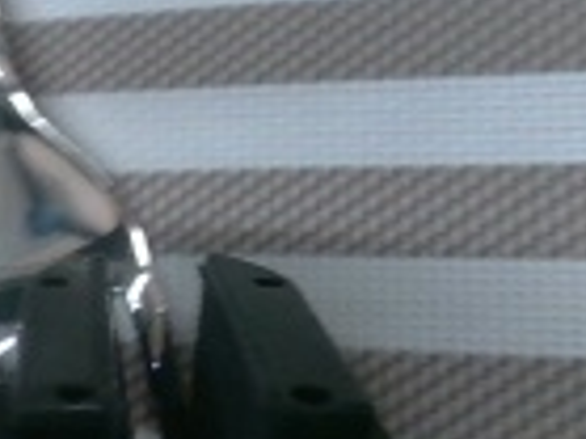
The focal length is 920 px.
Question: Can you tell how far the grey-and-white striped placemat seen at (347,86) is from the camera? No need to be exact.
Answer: 12 cm

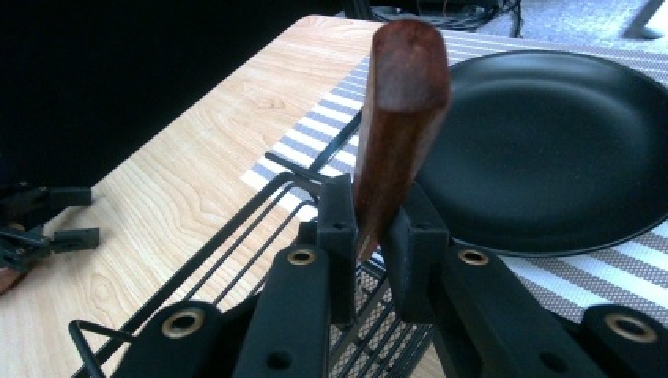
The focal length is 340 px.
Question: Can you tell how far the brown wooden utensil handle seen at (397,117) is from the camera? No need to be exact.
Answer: 5 cm

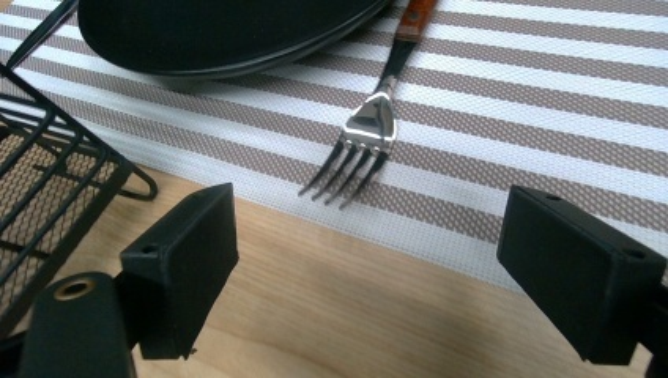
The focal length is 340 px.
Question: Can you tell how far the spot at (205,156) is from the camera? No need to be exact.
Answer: 17 cm

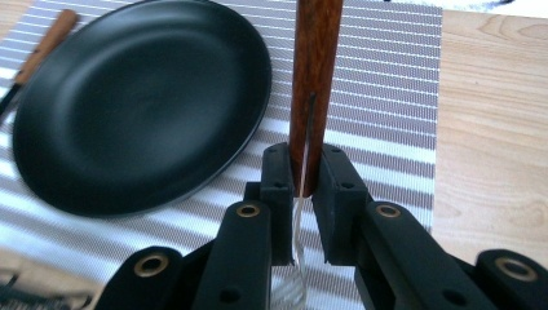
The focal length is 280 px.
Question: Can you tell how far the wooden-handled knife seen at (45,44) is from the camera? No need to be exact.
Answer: 29 cm

